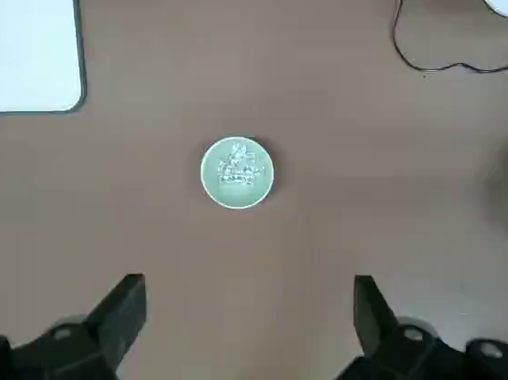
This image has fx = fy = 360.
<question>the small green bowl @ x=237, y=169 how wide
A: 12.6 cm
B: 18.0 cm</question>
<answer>A</answer>
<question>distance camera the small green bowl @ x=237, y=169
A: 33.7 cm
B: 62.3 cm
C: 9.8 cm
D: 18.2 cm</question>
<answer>B</answer>
